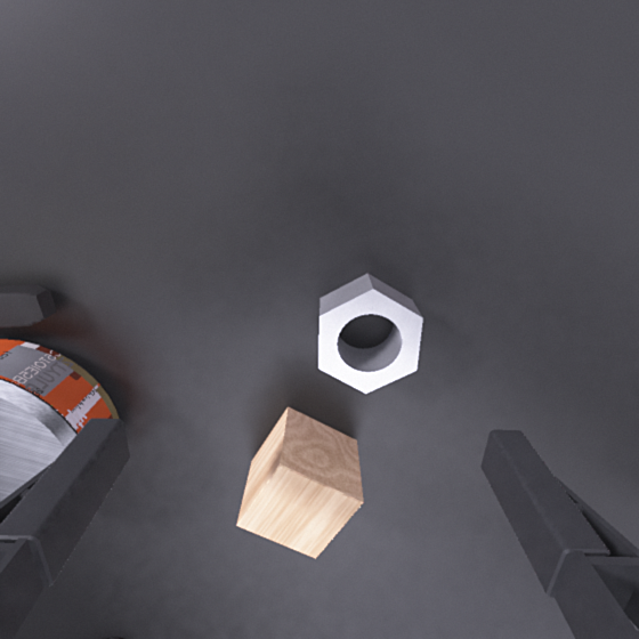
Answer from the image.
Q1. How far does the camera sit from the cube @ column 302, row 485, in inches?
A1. ~6.2 in

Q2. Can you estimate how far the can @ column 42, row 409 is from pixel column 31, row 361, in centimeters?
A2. ~2.4 cm

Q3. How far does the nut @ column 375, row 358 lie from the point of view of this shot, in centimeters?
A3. ~16.6 cm

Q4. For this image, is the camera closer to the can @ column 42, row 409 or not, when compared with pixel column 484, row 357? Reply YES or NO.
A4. YES

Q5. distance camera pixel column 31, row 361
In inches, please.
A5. ~6.4 in

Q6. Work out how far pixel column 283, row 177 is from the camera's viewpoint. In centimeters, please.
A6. ~14.9 cm

